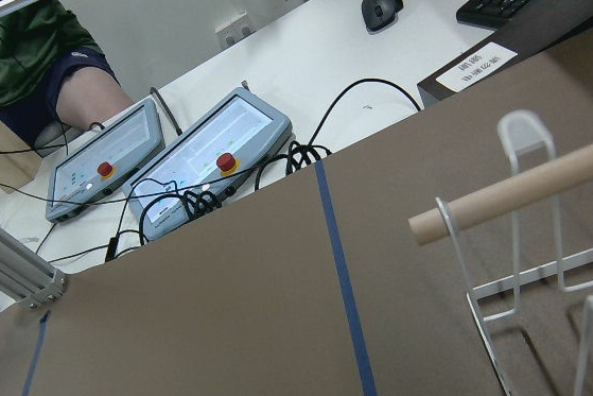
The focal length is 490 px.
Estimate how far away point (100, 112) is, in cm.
133.1
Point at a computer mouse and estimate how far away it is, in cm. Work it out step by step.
Position in the image: (384, 14)
Edge pixels: (363, 14), (395, 14)
Size in the image = 395 - 363 = 32 px
Actual size ≈ 5.7 cm
Depth = focal length · actual size / size in the image = 490 · 5.7 / 32 = 87.3 cm
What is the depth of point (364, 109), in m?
0.751
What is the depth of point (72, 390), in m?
0.528
